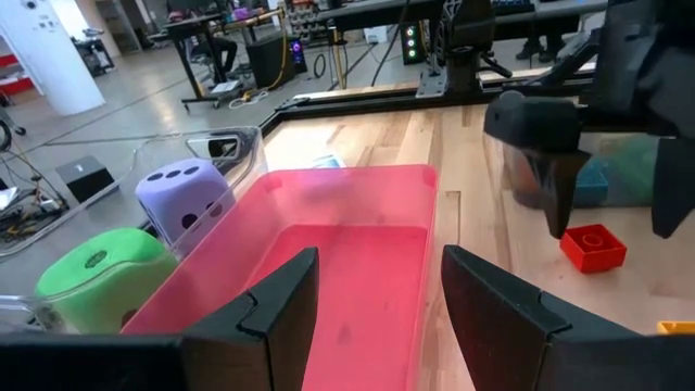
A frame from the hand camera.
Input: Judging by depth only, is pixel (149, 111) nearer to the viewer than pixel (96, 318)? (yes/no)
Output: No
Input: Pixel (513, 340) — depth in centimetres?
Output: Approx. 6.8 cm
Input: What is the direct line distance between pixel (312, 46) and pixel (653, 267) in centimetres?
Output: Approx. 540.9 cm
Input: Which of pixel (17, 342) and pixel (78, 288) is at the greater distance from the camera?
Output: Pixel (78, 288)
